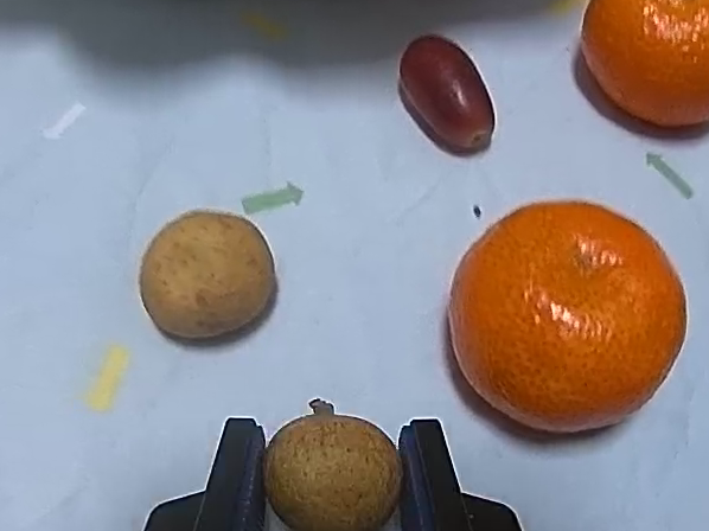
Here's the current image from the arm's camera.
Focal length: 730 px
Along the camera axes (x right, y down, z forward), how far is the dark red oblong grape from the camera in each direction? Give signed values in cm.
[2.8, -4.0, 17.3]

Hey, could you tell me where the small tan longan sits relative to the gripper camera? Give me x, y, z in cm, with the axes defined as x right, y down, z forward.
[0.0, 3.5, 10.5]

